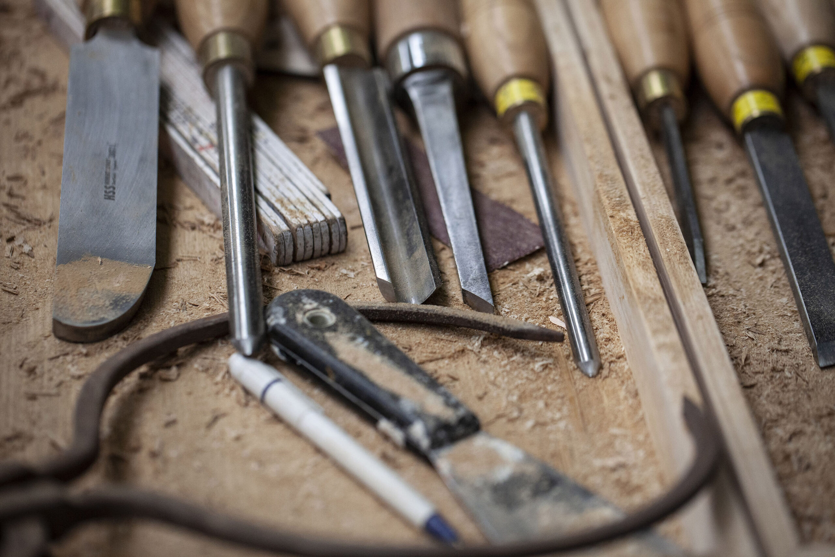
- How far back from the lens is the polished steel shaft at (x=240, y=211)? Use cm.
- 42.3 cm
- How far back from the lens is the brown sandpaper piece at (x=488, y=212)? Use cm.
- 48.0 cm
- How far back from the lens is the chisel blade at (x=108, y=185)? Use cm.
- 44.2 cm
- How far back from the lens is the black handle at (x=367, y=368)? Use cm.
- 37.0 cm
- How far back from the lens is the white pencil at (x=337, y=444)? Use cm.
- 35.2 cm
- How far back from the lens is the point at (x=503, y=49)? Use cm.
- 50.6 cm
